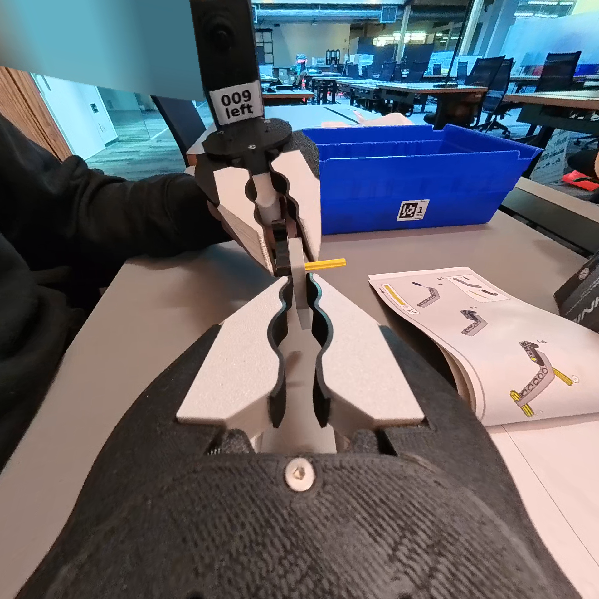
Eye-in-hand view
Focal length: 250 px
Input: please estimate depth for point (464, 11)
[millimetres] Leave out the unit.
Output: 4679
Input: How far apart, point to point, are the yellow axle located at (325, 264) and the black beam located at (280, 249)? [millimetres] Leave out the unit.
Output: 27
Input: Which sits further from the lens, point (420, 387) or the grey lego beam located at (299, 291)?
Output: grey lego beam located at (299, 291)
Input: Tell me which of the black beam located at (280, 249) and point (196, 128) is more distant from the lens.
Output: point (196, 128)
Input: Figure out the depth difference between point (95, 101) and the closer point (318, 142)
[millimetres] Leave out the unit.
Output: 3224
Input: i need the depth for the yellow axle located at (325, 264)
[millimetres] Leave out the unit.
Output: 144
